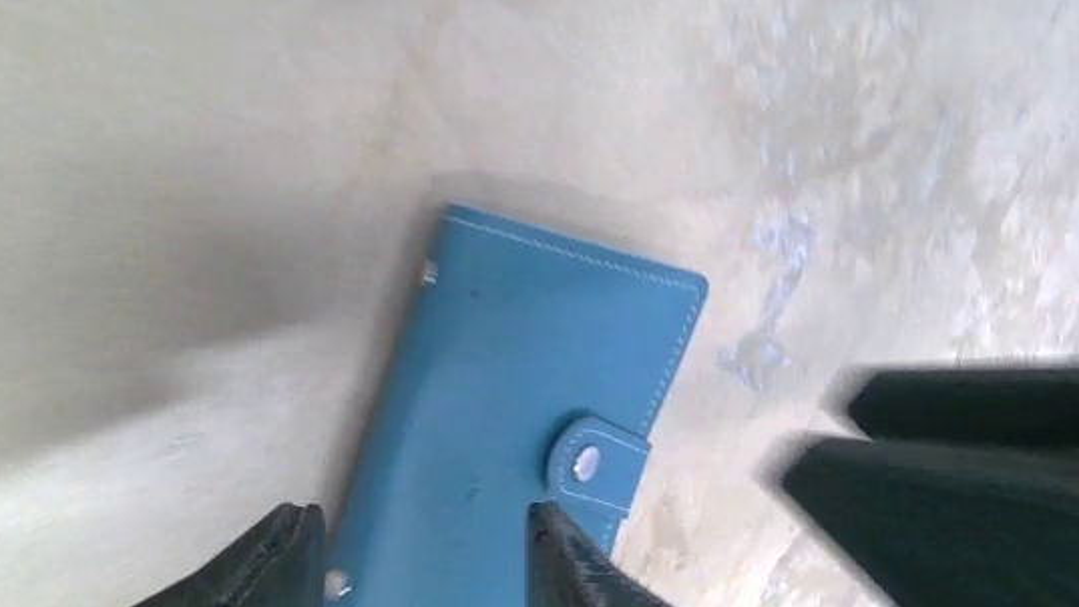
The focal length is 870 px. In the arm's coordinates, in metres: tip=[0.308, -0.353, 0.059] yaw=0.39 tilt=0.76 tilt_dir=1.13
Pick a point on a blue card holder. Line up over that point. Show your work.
Blue card holder: pixel (551, 318)
Where the gripper would land: (297, 425)
Gap right in the image ≈ 0.056 m
Gap up in the image ≈ 0.019 m
Image right, in the arm's axes = (cos(yaw), sin(yaw)) = (cos(0.39), sin(0.39)) = (0.925, 0.380)
Image up, in the arm's axes = (-sin(yaw), cos(yaw)) = (-0.380, 0.925)
Move = gap right × image right + gap up × image up = 0.056 × (0.925, 0.380) + 0.019 × (-0.380, 0.925) = (0.045, 0.039) m
Goal = tip + move = (0.308, -0.353) + (0.045, 0.039) = (0.353, -0.314) m
Distance to move = √(0.045² + 0.039²) = 0.060 m
Lined up already (within 0.02 m)? 0.060 ≥ 0.02, so no
